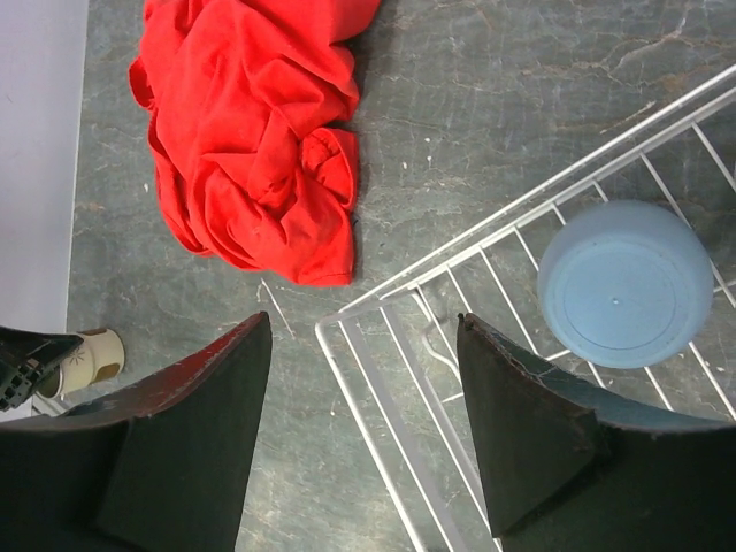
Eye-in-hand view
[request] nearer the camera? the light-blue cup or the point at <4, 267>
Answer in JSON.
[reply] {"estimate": "light-blue cup"}
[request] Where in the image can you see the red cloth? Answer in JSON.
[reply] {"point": [253, 128]}
